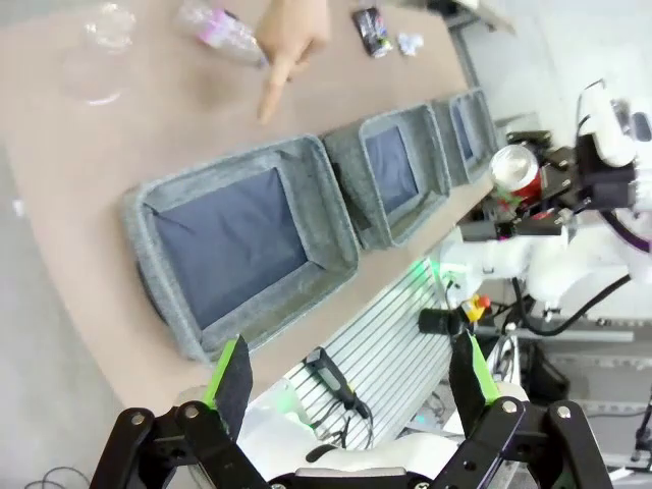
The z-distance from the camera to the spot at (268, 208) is 530 mm.
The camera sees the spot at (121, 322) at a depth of 383 mm.
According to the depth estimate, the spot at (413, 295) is 1048 mm from the camera.
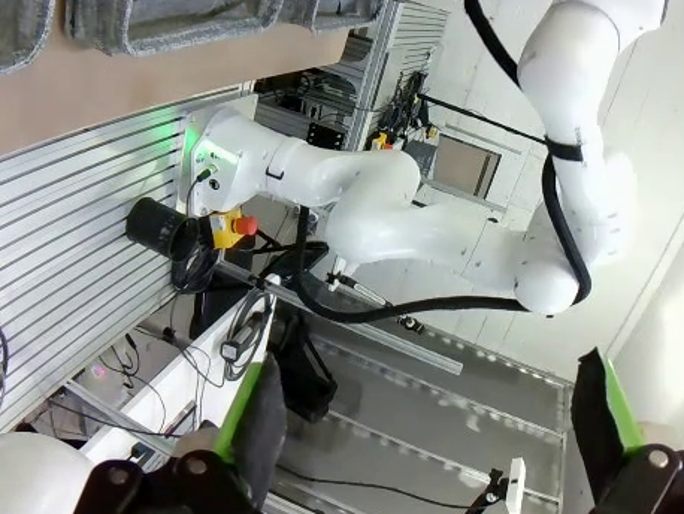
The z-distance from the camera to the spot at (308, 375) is 2897 mm.
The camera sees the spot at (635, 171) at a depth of 3197 mm.
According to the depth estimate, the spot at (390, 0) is 1825 mm from the camera.
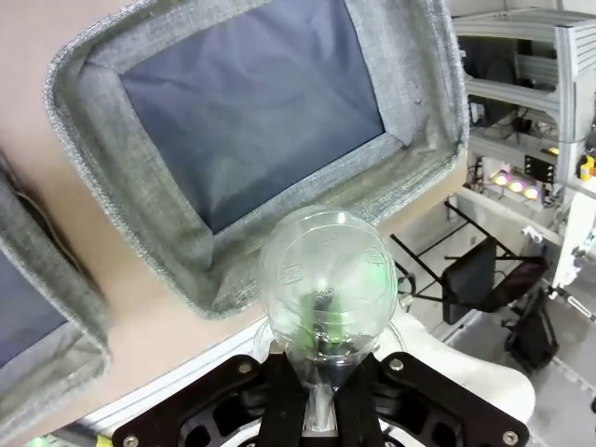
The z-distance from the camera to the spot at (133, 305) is 296 mm.
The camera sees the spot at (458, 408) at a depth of 80 mm.
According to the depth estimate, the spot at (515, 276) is 1289 mm from the camera.
